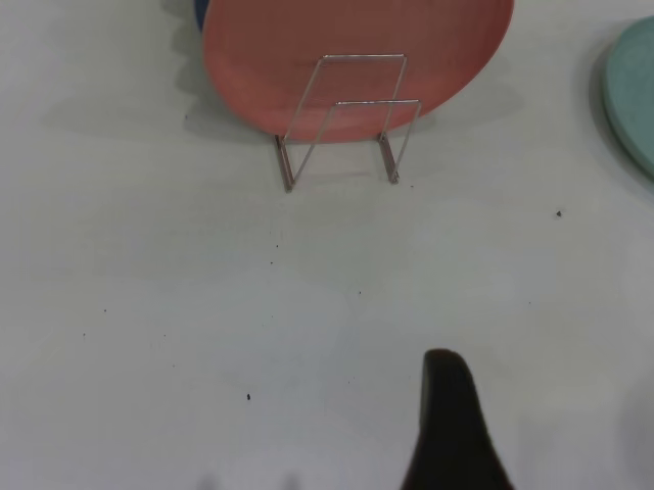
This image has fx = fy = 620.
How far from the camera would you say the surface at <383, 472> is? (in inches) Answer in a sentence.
The distance between the lens and the surface at <383, 472> is 15.7in.
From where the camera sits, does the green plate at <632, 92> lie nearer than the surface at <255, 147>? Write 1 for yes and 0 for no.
0
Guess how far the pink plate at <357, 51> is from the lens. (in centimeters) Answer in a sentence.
The camera sees the pink plate at <357, 51> at a depth of 41.9cm.
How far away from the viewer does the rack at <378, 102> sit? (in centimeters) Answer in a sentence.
The range from the camera to the rack at <378, 102> is 45.2cm.
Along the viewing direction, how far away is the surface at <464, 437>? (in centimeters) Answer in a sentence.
In camera coordinates, the surface at <464, 437> has a depth of 9.4cm.
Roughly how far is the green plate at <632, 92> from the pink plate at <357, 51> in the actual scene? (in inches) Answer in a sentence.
distance from the green plate at <632, 92> to the pink plate at <357, 51> is roughly 11.2in
